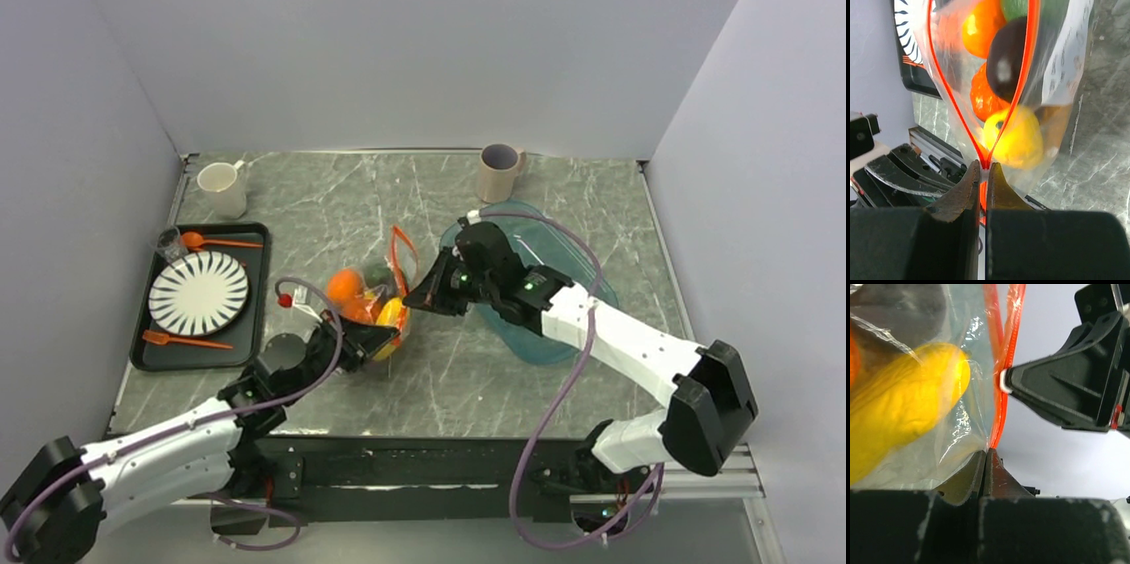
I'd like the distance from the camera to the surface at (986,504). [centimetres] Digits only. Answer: 3.3
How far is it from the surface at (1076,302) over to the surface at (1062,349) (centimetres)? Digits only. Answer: 7.4
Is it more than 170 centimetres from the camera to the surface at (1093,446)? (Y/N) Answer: N.
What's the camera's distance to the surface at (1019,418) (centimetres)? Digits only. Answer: 77.5
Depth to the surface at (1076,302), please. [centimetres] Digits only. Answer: 23.8
